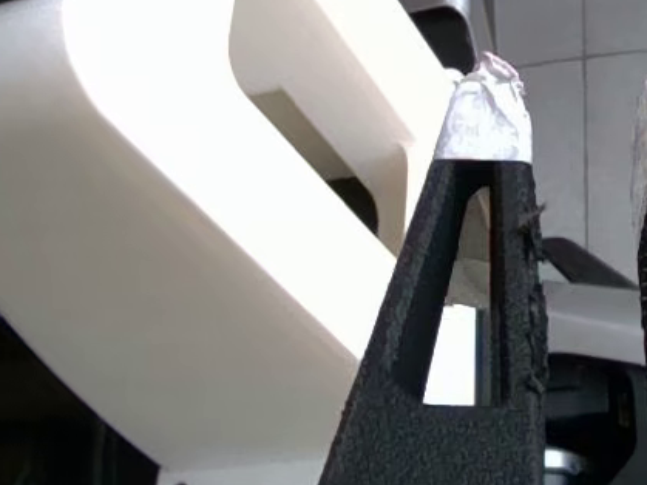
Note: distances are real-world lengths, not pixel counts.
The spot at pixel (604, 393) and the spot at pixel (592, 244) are thirty-nine centimetres apart.
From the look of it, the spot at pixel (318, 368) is thirty-four centimetres from the camera.
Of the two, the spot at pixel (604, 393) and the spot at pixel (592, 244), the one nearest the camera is the spot at pixel (604, 393).
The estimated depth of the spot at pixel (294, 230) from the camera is thirty-one centimetres.
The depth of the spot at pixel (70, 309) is thirty-one centimetres.
